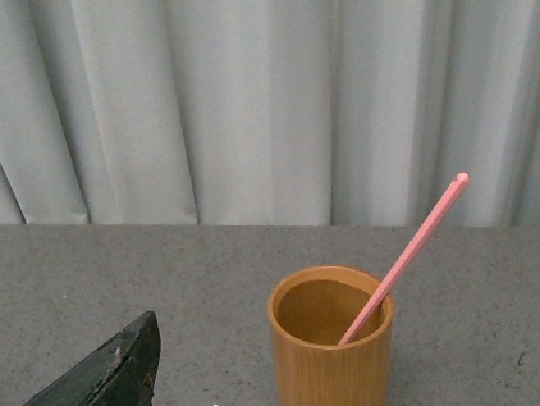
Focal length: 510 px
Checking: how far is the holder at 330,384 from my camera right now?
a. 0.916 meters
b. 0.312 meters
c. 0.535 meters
b
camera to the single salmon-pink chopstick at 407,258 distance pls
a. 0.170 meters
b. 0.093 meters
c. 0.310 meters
c
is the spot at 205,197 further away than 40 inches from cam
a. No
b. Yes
a
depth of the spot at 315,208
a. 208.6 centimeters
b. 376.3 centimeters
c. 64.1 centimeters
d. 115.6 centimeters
c
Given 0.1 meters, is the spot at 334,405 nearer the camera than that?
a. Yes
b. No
b
